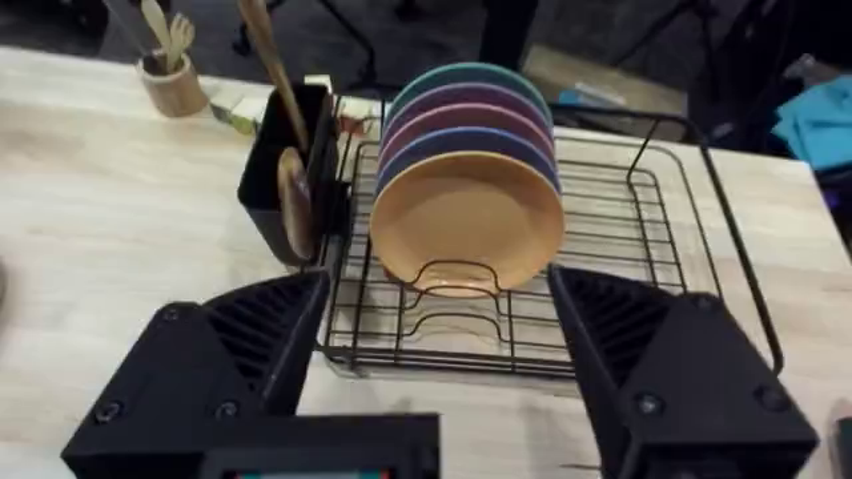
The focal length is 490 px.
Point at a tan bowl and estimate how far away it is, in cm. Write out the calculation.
Pixel: (465, 222)
Opposite edges: (370, 224), (563, 224)
Size in the image = 563 - 370 = 193 px
Real size ≈ 17.4 cm
Distance = focal length × real size / size in the image = 490 × 17.4 / 193 = 44.2 cm
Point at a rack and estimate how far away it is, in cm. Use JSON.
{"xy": [666, 253], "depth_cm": 56.9}
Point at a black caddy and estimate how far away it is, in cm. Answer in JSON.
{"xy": [264, 170], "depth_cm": 43.9}
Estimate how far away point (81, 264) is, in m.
0.486
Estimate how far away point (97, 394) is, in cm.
42.2
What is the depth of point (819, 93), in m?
1.886
